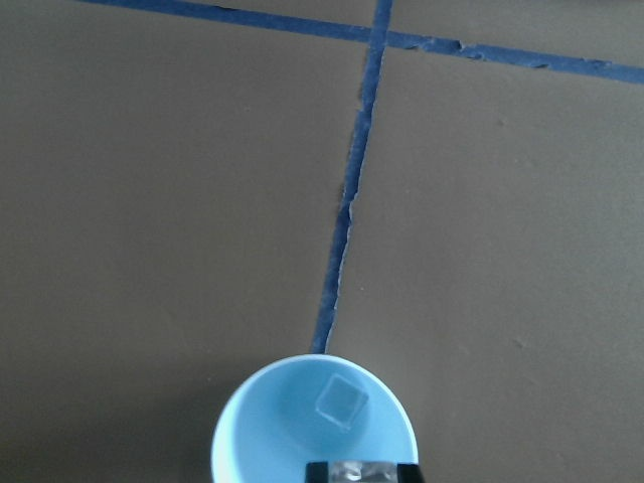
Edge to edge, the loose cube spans 2 cm.
